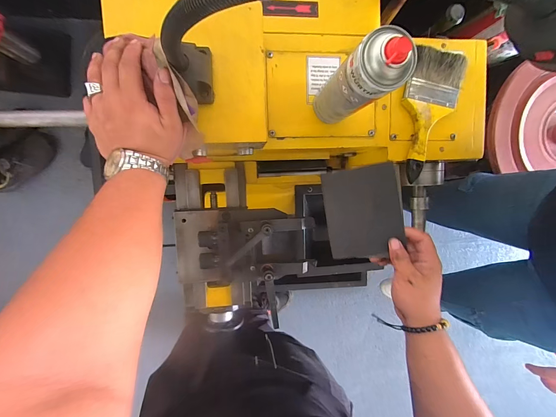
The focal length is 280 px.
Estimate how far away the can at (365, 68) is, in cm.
36.4
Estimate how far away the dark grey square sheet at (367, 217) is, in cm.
42.3
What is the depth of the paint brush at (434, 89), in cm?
49.2
